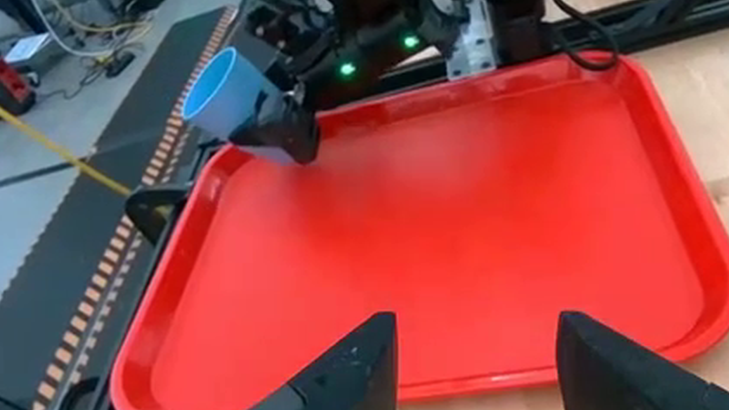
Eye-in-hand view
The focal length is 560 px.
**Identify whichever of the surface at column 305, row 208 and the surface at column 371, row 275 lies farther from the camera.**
The surface at column 305, row 208

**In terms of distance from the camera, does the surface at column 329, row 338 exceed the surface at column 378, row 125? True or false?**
False

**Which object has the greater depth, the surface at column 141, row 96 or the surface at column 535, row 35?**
The surface at column 141, row 96

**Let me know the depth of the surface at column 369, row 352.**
3.4 in

